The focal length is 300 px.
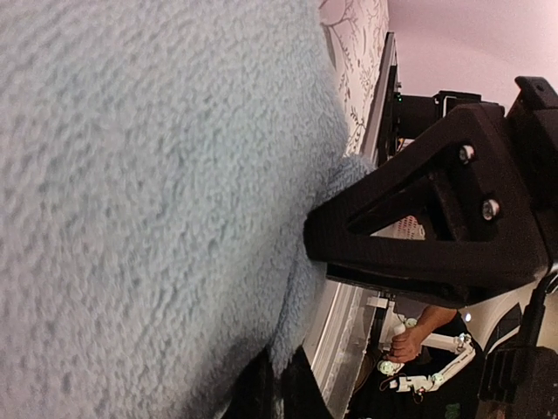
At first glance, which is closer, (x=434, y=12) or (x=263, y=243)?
(x=263, y=243)

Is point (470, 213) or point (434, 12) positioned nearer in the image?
point (470, 213)

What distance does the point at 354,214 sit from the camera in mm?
102

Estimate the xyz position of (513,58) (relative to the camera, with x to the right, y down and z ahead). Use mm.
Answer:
(478, -296, 414)

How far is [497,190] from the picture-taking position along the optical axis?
8.0 centimetres

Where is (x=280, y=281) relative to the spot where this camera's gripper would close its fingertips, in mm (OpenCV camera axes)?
(1, -27, 2)

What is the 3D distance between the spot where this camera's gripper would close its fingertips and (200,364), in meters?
0.04

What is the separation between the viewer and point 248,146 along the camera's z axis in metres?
0.07

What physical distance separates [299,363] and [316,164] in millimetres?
69

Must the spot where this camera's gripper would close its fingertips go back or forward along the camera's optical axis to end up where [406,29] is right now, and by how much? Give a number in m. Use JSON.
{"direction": "forward", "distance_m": 0.357}

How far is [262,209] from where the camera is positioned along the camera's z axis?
3.25 inches

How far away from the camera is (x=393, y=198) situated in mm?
104

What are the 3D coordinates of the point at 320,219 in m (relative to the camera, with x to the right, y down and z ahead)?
(0.016, 0.005, 0.105)

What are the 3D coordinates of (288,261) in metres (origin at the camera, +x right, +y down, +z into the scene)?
(0.004, 0.019, 0.098)

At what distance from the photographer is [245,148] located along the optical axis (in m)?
0.07

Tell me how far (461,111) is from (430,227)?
49 mm

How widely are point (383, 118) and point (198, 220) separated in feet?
1.02

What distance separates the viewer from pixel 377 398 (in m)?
0.76

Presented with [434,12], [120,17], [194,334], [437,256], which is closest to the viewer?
[120,17]

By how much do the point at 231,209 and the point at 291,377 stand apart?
0.161ft

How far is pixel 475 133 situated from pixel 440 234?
0.04m

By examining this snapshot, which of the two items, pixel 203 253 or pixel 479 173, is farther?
pixel 479 173

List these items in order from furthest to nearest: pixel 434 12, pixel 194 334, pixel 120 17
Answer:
pixel 434 12 > pixel 194 334 > pixel 120 17

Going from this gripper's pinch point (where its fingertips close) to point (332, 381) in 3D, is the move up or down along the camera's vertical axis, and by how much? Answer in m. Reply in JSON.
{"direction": "down", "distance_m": 0.123}

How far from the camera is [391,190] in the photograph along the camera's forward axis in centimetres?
10.0

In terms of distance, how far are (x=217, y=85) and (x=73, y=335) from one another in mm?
56

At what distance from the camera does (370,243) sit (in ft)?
0.31
